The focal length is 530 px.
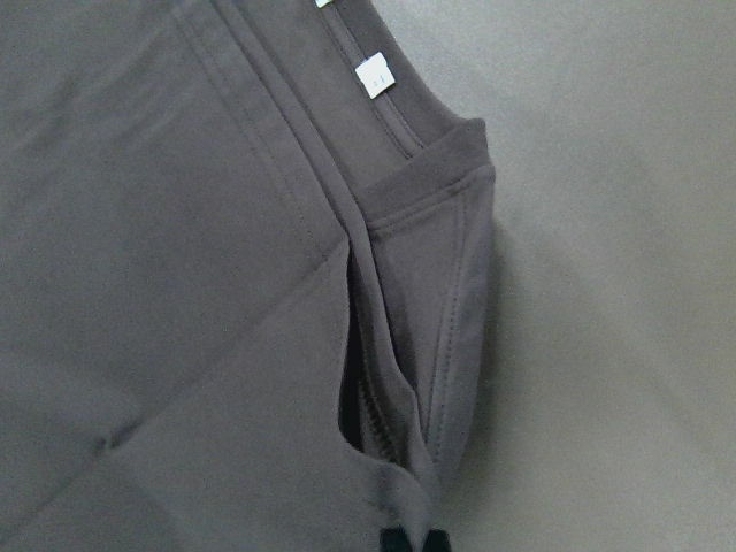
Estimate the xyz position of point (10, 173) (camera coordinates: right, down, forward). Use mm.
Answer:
(-185, -52, 274)

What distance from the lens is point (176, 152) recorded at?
0.257 m

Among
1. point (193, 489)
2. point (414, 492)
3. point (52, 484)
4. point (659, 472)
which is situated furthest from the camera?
point (52, 484)

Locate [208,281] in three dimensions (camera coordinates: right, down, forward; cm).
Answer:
(-7.5, 0.3, 24.7)

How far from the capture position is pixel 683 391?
0.665ft

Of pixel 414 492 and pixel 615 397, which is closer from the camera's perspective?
pixel 414 492

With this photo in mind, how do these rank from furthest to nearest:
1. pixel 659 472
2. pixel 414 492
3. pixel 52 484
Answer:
pixel 52 484 > pixel 659 472 > pixel 414 492

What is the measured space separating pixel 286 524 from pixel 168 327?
0.103 metres

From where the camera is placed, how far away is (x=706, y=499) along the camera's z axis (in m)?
0.198

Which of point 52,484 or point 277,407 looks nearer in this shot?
point 277,407

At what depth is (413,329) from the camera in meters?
0.207

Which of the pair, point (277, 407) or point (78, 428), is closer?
point (277, 407)

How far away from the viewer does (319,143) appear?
238 millimetres

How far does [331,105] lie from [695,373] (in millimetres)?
185

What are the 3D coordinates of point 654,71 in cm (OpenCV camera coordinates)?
(11.6, -8.2, 21.5)

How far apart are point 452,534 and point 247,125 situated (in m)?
0.200

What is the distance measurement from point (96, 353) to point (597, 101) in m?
0.252

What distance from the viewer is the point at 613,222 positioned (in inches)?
8.40

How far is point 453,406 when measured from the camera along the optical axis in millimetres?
188

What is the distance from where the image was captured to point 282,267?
0.237 meters

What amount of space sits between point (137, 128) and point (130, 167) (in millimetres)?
20

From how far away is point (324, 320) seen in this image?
22.6cm

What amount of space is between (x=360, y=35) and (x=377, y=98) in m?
0.032
